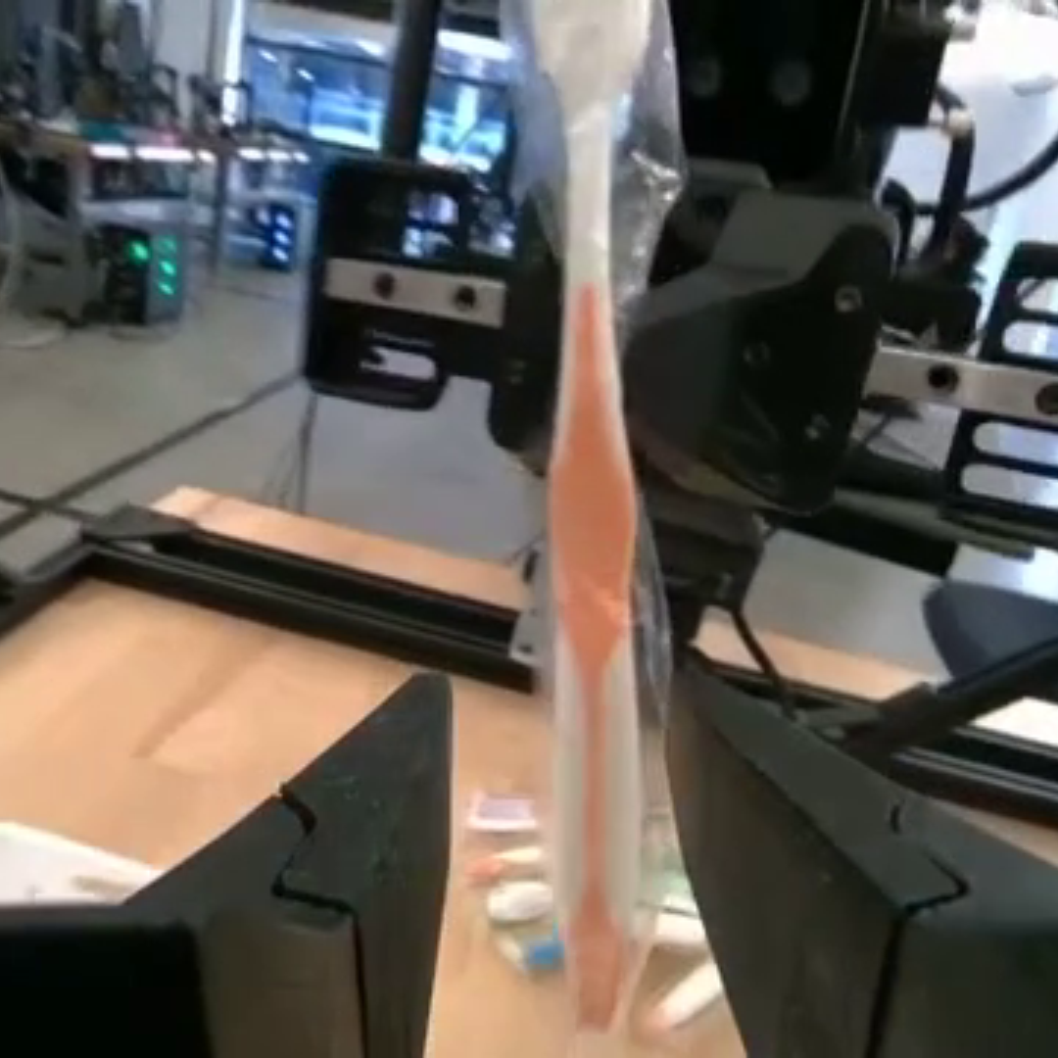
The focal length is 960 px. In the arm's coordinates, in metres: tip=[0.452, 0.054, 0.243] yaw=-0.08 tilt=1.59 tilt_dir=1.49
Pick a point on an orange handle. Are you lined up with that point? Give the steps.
Orange handle: at (583, 559)
Where the gripper would land if lowered vertically: below the picture
Gap right in the picture ≈ 0.003 m
Gap up in the picture ≈ 0.023 m
Picture right, in the arm's axes = (cos(yaw), sin(yaw)) = (cos(-0.08), sin(-0.08)) = (0.997, -0.080)
Picture up, in the arm's axes = (-sin(yaw), cos(yaw)) = (0.080, 0.997)
Move = gap right × picture right + gap up × picture up = 0.003 × (0.997, -0.080) + 0.023 × (0.080, 0.997) = (0.005, 0.023) m
New position = tip + move = (0.452, 0.054) + (0.005, 0.023) = (0.457, 0.077) m
Distance to move = √(0.005² + 0.023²) = 0.024 m
Lined up (within 0.02 m)? 0.024 ≥ 0.02, so no
